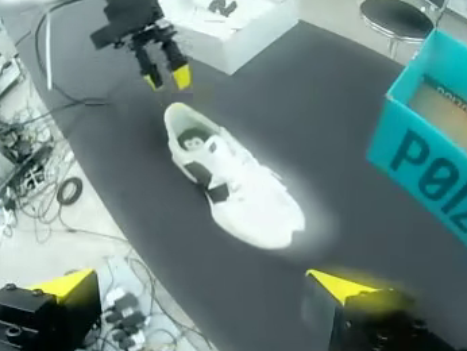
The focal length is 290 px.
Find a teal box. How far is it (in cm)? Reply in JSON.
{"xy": [444, 165], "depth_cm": 29.4}
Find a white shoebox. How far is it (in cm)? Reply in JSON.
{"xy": [222, 41], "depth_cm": 56.4}
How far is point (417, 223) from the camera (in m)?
0.37
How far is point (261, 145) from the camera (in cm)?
52.5
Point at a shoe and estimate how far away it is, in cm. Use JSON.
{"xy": [251, 205], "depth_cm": 39.6}
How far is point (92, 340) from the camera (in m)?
0.99
